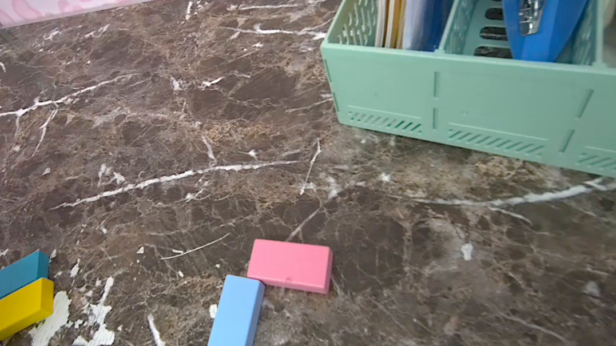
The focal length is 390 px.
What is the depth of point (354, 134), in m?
0.345
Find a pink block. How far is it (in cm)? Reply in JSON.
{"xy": [289, 265], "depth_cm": 28.5}
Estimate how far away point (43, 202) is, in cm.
43.5
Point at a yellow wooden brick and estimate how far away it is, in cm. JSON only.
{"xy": [22, 308], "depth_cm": 34.6}
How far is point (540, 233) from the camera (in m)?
0.256
